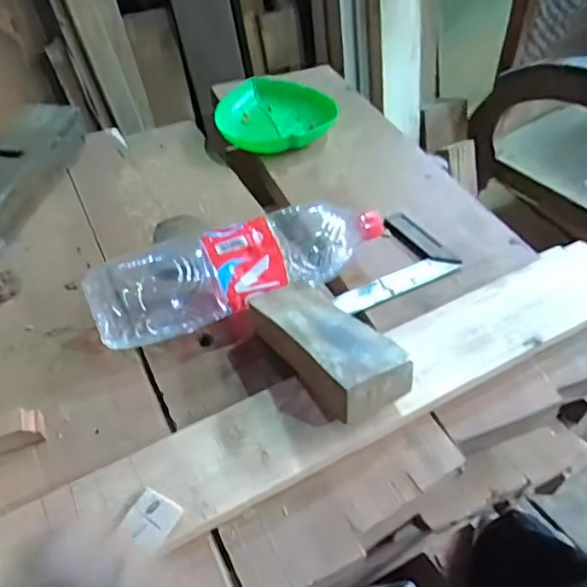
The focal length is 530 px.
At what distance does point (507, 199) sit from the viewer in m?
1.422

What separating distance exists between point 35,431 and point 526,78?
1.239 m

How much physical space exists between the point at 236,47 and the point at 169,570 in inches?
40.42

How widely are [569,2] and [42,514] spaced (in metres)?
1.485

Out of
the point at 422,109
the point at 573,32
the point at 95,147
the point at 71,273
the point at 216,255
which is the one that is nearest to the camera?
the point at 216,255

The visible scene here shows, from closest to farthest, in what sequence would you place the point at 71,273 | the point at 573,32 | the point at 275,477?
the point at 275,477 < the point at 71,273 < the point at 573,32

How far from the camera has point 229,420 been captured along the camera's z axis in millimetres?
441

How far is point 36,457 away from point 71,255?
275 millimetres

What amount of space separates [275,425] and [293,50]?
95.8 cm

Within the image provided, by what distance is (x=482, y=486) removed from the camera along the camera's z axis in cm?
53.6

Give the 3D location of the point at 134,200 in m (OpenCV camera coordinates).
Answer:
(-0.218, -0.123, 0.714)

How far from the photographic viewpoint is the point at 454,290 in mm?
587

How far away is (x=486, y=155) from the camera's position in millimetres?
1413

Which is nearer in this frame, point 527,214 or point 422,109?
point 422,109

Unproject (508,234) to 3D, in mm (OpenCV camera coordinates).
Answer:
(247, -65, 653)

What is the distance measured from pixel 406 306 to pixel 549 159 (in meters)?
0.894

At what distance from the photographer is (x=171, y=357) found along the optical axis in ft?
1.692

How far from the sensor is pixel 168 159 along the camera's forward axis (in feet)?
2.597

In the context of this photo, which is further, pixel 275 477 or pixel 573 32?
pixel 573 32

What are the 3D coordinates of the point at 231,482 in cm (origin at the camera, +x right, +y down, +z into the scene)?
(-5.0, 15.1, 40.2)

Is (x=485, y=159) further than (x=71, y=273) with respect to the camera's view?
Yes

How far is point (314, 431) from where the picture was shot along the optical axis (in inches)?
17.13

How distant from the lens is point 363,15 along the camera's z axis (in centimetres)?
110.1
